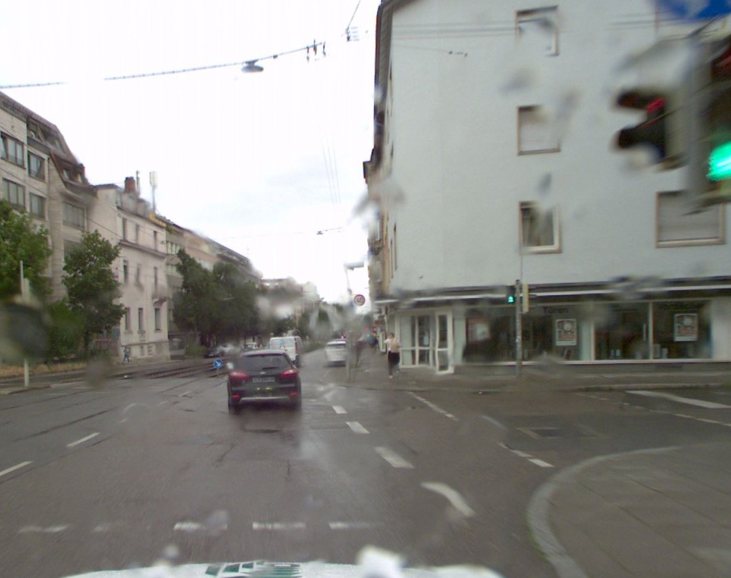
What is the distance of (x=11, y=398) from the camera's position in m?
16.3

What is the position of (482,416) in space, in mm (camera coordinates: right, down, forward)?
(2185, 2557, 12108)

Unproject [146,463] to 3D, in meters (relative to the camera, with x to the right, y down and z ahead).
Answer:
(-2.99, 2.33, 7.25)

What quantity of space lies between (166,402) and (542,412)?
31.5 ft

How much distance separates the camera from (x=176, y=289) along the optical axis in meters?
74.6

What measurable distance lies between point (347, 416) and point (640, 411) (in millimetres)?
6097

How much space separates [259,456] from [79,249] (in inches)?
1467

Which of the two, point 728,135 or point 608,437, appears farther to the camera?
point 608,437

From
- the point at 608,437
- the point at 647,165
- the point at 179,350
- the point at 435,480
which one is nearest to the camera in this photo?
the point at 647,165

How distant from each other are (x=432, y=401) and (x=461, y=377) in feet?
18.2

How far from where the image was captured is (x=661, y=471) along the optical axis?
22.2 feet

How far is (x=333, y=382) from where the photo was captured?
69.1 ft

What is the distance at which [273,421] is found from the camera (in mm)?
11569

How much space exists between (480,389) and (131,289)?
41.4 metres

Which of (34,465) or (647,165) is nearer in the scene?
(647,165)

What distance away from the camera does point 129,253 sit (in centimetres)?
5081

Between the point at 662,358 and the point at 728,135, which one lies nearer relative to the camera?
the point at 728,135

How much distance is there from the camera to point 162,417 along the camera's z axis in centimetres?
1237

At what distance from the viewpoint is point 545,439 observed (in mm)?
9466

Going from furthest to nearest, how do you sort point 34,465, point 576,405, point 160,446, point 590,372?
1. point 590,372
2. point 576,405
3. point 160,446
4. point 34,465

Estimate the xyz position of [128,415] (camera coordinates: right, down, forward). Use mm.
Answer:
(-5667, 2950, 12725)

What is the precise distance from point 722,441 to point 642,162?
6717mm

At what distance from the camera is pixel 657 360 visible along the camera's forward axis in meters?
20.7
